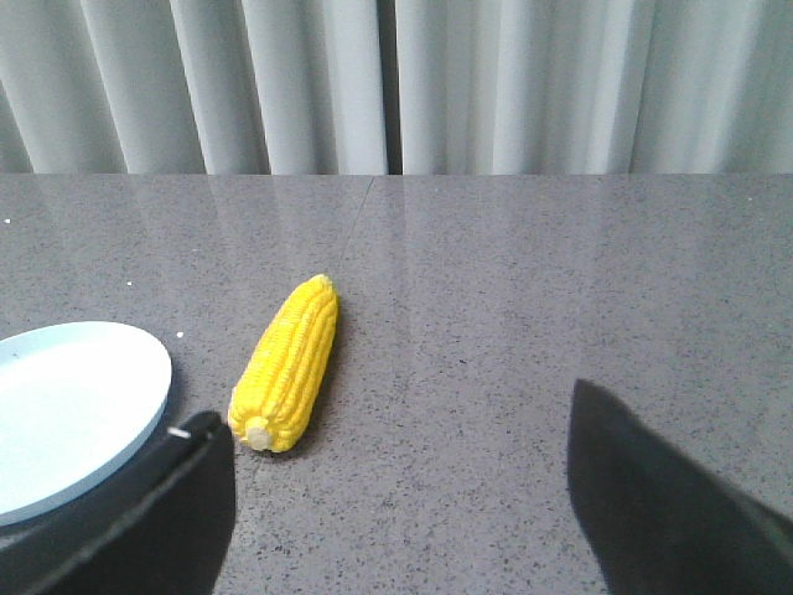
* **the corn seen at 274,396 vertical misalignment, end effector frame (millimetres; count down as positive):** 122
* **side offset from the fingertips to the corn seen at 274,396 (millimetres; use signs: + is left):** 76
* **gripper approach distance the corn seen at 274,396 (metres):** 0.22
